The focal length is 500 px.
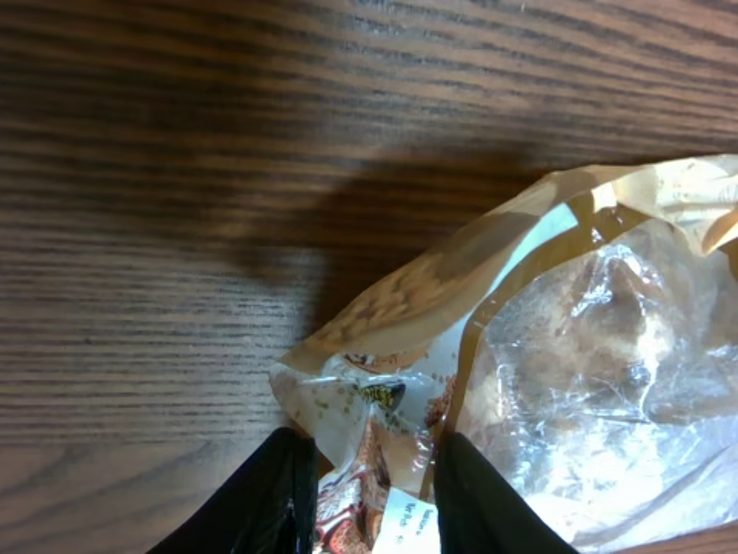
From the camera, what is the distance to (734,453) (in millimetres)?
132

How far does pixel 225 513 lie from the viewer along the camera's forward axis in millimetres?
62

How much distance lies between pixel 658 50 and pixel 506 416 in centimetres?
8.3

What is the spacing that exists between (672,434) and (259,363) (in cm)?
10.5

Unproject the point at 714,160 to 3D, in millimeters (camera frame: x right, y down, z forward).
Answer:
(79, -26, 113)

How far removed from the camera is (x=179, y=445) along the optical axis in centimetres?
13.2

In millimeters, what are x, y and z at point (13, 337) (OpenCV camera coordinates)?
(-78, 13, 109)

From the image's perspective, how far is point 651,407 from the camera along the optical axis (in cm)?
12.0

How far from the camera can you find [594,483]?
0.12 meters

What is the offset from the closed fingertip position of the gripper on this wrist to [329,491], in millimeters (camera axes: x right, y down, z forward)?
(-7, 7, 0)

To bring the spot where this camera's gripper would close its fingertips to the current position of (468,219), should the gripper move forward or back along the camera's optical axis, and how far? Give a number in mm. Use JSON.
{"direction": "forward", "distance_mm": 18}

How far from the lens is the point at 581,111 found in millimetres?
105

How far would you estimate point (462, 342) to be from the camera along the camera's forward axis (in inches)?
3.65

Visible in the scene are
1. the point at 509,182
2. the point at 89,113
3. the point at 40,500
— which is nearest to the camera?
the point at 89,113

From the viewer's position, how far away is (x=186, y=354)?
0.388ft

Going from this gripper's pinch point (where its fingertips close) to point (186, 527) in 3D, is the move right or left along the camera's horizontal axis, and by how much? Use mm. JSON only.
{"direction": "left", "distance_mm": 21}

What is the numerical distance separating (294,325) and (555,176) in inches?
2.69

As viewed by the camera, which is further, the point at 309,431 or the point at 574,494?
the point at 574,494

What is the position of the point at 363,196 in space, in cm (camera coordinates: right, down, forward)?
(-0.1, -1.7, 10.6)

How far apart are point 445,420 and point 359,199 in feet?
0.16

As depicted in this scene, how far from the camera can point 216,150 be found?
0.10 m

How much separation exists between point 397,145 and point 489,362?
0.05m

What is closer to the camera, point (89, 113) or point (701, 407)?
point (89, 113)

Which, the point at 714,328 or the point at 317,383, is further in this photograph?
the point at 714,328

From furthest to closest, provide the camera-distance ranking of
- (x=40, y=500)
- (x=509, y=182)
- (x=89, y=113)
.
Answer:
1. (x=40, y=500)
2. (x=509, y=182)
3. (x=89, y=113)

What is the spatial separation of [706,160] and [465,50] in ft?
0.21

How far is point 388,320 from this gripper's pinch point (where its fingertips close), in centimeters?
2.6
